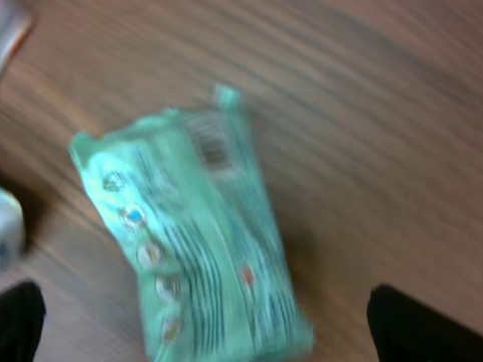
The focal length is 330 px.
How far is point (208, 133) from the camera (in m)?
0.149
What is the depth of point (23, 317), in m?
0.081
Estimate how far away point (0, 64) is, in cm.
15.9
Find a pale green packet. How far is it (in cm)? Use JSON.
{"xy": [221, 316], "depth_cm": 14.2}
